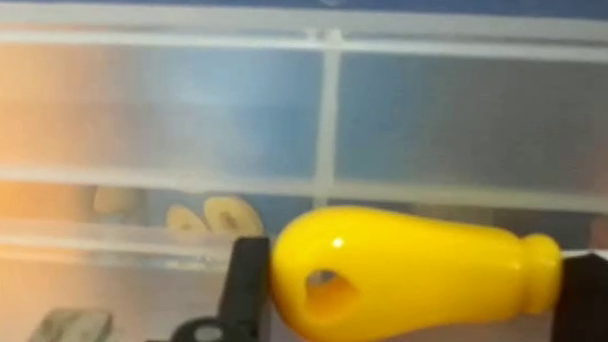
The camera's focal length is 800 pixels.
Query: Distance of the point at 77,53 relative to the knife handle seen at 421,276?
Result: About 7.5 centimeters
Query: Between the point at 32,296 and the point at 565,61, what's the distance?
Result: About 12.2 centimeters
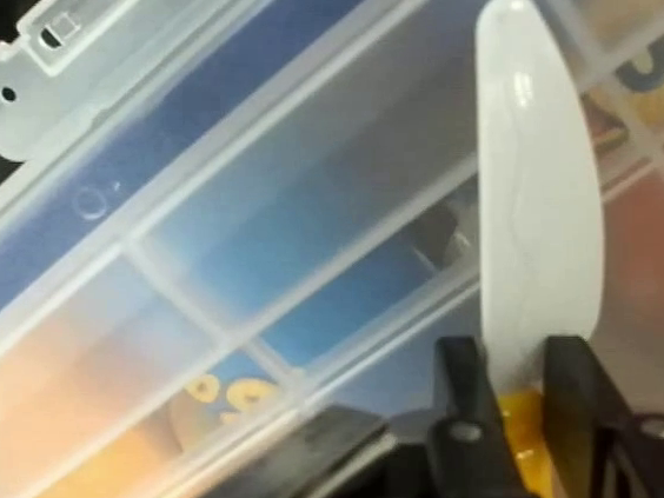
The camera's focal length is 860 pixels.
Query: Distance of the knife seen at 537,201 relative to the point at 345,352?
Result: About 5.2 centimeters
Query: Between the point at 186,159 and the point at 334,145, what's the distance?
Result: About 2.7 centimeters
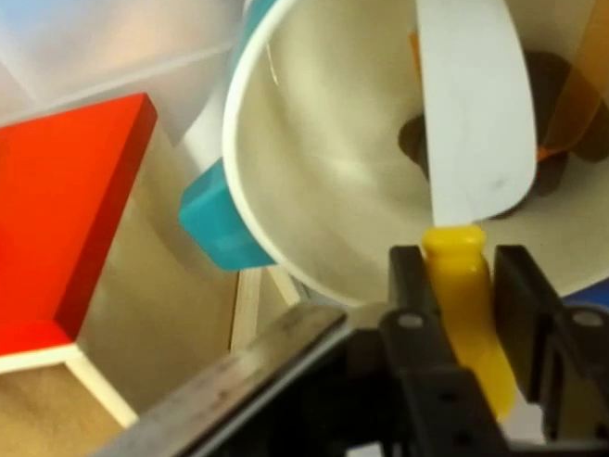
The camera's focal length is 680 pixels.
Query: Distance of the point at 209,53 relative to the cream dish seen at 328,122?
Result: About 4.3 centimeters
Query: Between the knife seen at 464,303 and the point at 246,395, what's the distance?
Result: About 7.5 centimeters
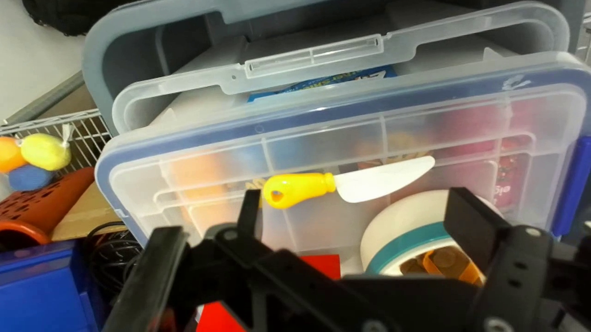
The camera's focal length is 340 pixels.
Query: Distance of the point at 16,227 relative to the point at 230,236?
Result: About 55.9 centimeters
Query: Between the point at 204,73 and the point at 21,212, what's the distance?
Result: About 48.7 centimeters
